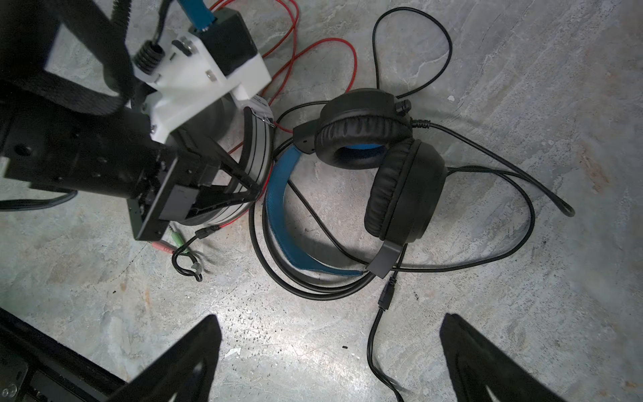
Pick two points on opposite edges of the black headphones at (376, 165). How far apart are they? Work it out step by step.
Physical span ≈ 14.6 cm
Endpoints: (337, 97), (419, 237)
Span in the image = √((419 - 337)² + (237 - 97)²) = 162 px
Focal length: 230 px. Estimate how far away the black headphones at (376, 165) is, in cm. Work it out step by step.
Distance from the camera = focal length · physical span / span in the image = 230 · 14.6 / 162 = 20.7 cm
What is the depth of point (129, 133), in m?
0.136
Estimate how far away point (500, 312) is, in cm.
24.4
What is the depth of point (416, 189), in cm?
18.5
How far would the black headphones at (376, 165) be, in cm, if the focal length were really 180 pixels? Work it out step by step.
Distance from the camera = focal length · physical span / span in the image = 180 · 14.6 / 162 = 16.2 cm
